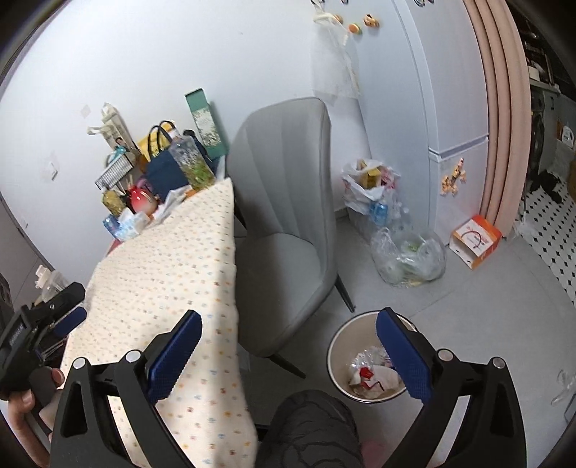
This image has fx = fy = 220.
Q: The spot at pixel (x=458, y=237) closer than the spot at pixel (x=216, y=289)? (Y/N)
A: N
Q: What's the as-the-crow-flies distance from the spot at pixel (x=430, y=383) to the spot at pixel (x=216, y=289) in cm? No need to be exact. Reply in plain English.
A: Around 33 cm, point to point.
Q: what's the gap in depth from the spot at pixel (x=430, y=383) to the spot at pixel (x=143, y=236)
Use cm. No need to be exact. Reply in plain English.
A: The spot at pixel (x=143, y=236) sits 58 cm further back.
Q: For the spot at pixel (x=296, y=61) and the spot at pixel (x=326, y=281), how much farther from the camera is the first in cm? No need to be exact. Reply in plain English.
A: Estimated 14 cm.
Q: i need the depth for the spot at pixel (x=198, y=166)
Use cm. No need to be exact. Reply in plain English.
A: It's 64 cm away.
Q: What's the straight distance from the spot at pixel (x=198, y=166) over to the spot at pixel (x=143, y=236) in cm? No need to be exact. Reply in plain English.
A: It comes to 30 cm.
